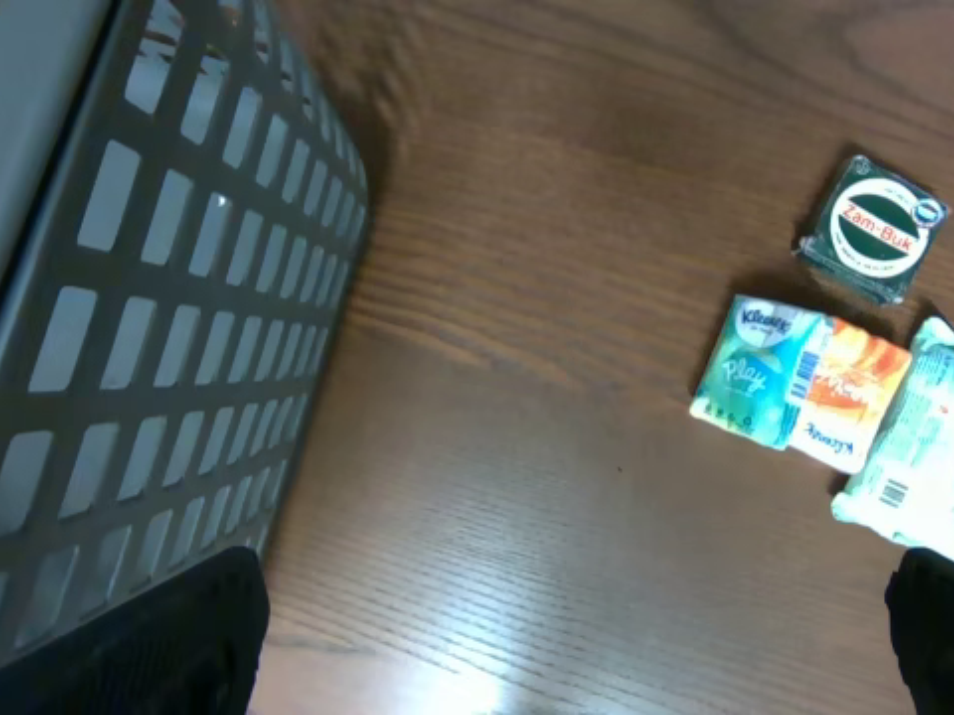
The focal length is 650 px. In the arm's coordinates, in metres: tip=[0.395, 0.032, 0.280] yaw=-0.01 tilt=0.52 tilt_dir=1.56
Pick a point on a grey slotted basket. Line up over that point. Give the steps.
Grey slotted basket: at (118, 424)
Going straight down, the gripper lands at: (569, 447)
Gap right in the picture ≈ -0.132 m
Gap up in the picture ≈ 0.019 m
Picture right, in the arm's axes = (cos(yaw), sin(yaw)) = (cos(-0.01), sin(-0.01)) = (1.000, -0.010)
Picture up, in the arm's axes = (-sin(yaw), cos(yaw)) = (0.010, 1.000)
Move = gap right × picture right + gap up × picture up = -0.132 × (1.000, -0.010) + 0.019 × (0.010, 1.000) = (-0.132, 0.020) m
Target = tip + move = (0.395, 0.032) + (-0.132, 0.020) = (0.263, 0.052) m
Distance to move = √((-0.132)² + 0.020²) = 0.134 m
Lined up before the move (within 0.02 m)? 0.134 ≥ 0.02, so no
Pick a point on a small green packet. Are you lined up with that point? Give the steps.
Small green packet: at (881, 217)
Going straight down, the gripper lands at: (569, 447)
Gap right in the picture ≈ 0.173 m
Gap up in the picture ≈ 0.131 m
Picture right, in the arm's axes = (cos(yaw), sin(yaw)) = (cos(-0.01), sin(-0.01)) = (1.000, -0.010)
Picture up, in the arm's axes = (-sin(yaw), cos(yaw)) = (0.010, 1.000)
Move = gap right × picture right + gap up × picture up = 0.173 × (1.000, -0.010) + 0.131 × (0.010, 1.000) = (0.174, 0.129) m
Target = tip + move = (0.395, 0.032) + (0.174, 0.129) = (0.569, 0.161) m
Distance to move = √(0.174² + 0.129²) = 0.217 m
Lined up (within 0.02 m)? 0.217 ≥ 0.02, so no
